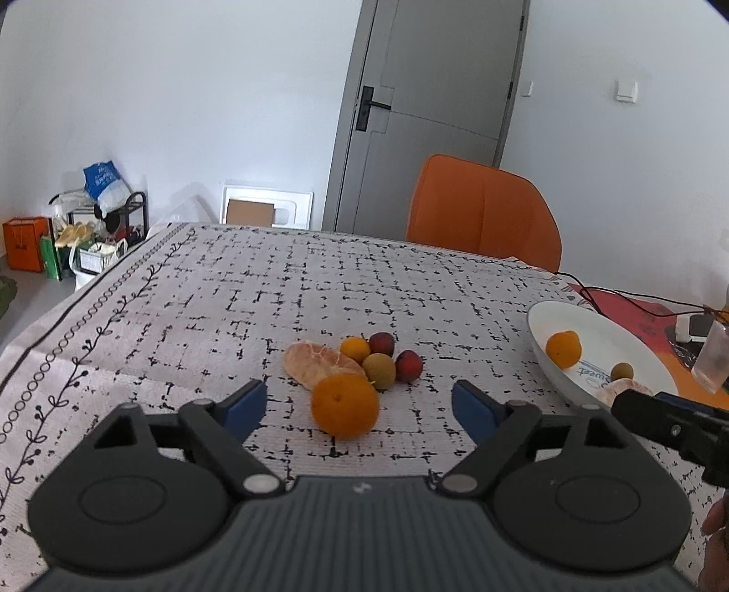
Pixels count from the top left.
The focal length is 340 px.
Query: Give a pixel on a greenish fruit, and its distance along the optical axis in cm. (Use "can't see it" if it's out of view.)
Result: (379, 371), 24.1 cm
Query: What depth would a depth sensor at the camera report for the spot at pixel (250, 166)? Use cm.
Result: 152.2 cm
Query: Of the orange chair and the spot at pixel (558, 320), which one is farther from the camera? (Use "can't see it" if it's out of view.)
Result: The orange chair
